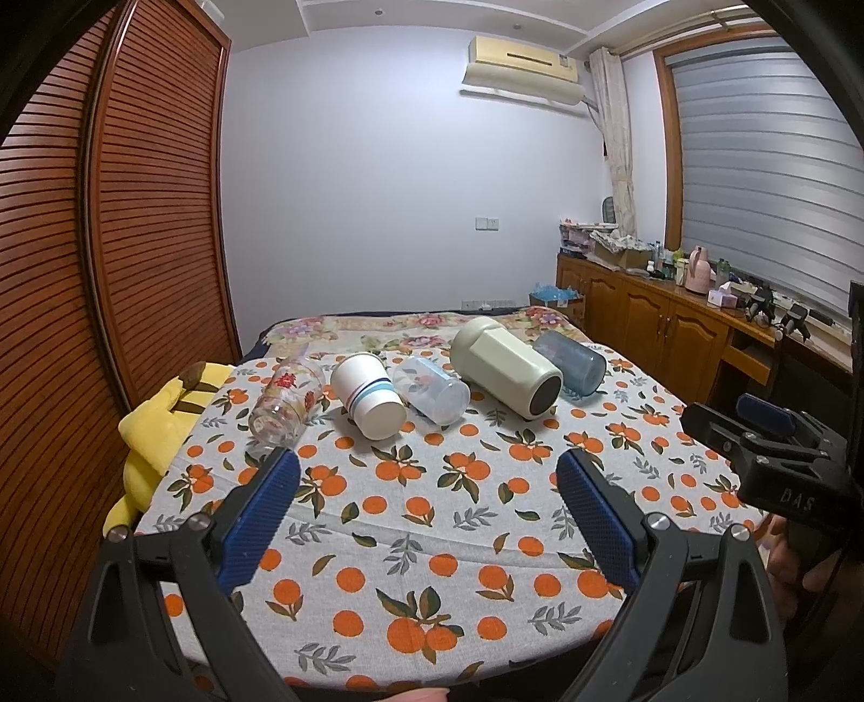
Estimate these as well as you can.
Compared to the cream cup at (x=508, y=370), is the white cup at (x=370, y=400) more to the left or to the right in this photo?
left
relative to the white cup at (x=370, y=400), is the blue cup at (x=573, y=365) left or right in the picture?
right
If the fingers spread to 20 centimeters, is the cream cup at (x=508, y=370) narrow enough for them? Write 1 for yes and 0 for no.
1
